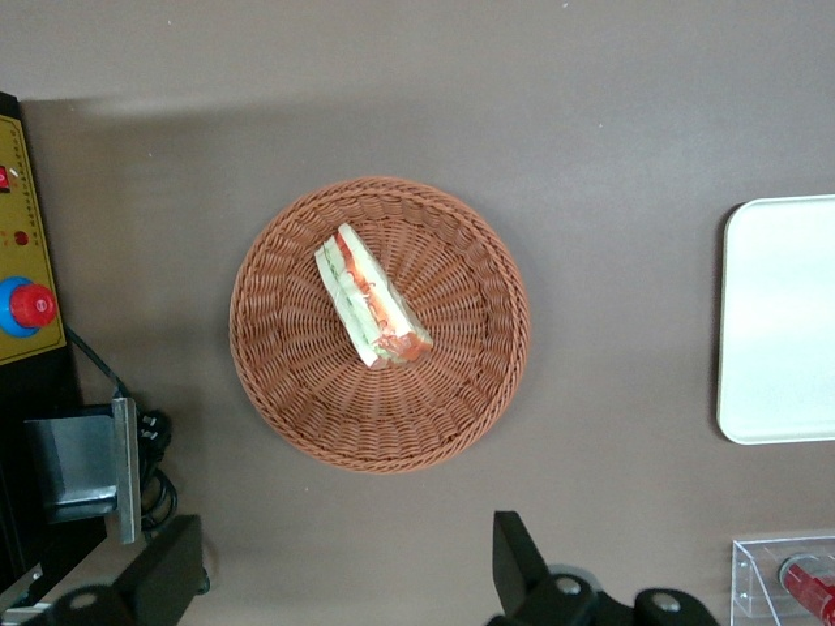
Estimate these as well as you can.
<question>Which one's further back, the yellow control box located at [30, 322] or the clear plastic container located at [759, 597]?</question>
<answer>The clear plastic container</answer>
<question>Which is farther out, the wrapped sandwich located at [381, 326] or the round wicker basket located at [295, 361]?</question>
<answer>The round wicker basket</answer>
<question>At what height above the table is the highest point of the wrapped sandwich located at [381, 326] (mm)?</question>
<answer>About 128 mm</answer>
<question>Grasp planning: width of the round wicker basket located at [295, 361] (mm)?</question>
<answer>About 290 mm</answer>
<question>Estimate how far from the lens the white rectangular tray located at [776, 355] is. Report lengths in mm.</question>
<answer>About 544 mm</answer>
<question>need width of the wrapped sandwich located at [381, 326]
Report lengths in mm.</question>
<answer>About 53 mm</answer>
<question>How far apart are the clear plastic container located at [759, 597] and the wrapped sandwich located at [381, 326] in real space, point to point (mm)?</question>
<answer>About 563 mm</answer>
